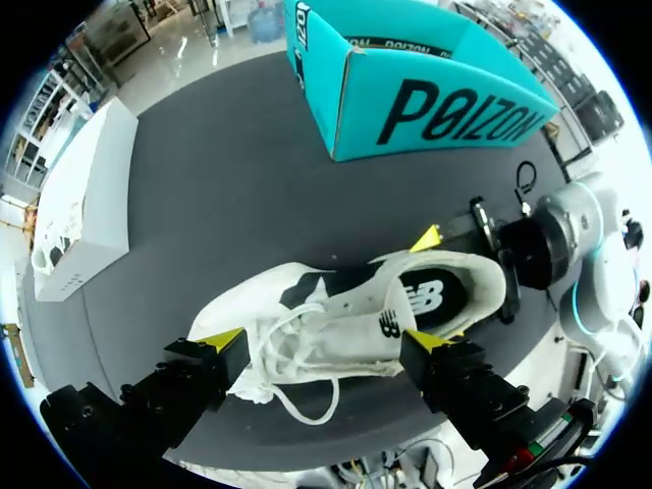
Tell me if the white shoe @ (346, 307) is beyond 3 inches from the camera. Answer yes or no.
Yes.
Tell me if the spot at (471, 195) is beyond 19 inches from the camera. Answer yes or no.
No.
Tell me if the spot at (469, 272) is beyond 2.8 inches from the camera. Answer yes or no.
Yes.
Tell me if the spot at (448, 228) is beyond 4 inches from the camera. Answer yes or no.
Yes.
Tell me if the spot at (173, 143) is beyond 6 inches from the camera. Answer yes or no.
Yes.
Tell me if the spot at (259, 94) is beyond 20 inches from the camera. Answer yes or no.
No.
